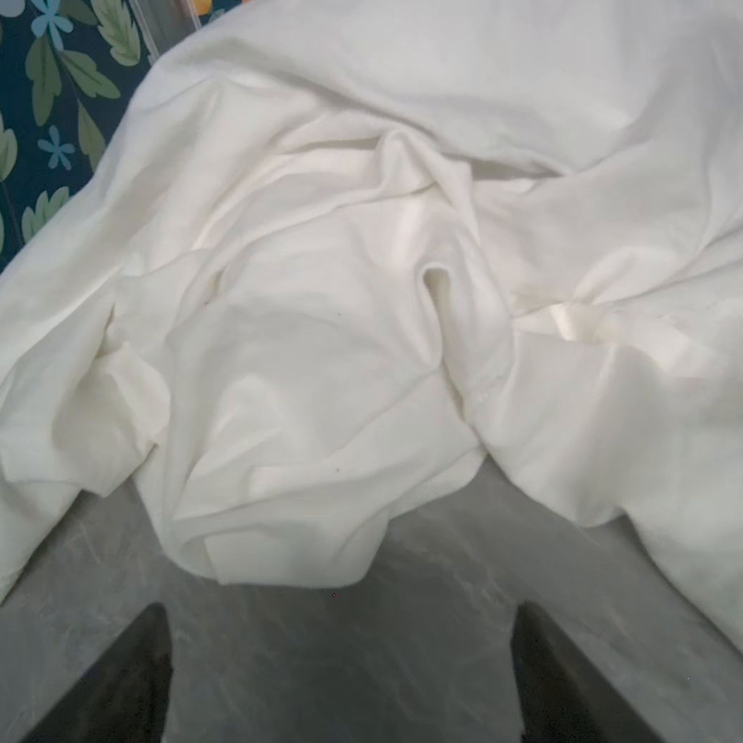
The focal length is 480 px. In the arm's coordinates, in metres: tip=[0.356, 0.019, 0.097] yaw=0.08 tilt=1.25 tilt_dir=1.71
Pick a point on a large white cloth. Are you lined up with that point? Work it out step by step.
Large white cloth: pixel (436, 233)
Going straight down, the gripper lands at: (387, 719)
Error right in the picture ~ 0.036 m
Error up in the picture ~ 0.120 m
Picture right, in the arm's axes = (cos(yaw), sin(yaw)) = (cos(0.08), sin(0.08)) = (0.997, 0.080)
Picture up, in the arm's axes = (-sin(yaw), cos(yaw)) = (-0.080, 0.997)
Move = error right * picture right + error up * picture up = 0.036 * (0.997, 0.080) + 0.120 * (-0.080, 0.997) = (0.026, 0.123) m
New position = tip + move = (0.356, 0.019) + (0.026, 0.123) = (0.382, 0.142) m
Length of the move = sqrt(0.026**2 + 0.123**2) = 0.126 m
Lined up (within 0.02 m)? 0.126 >= 0.02, so no
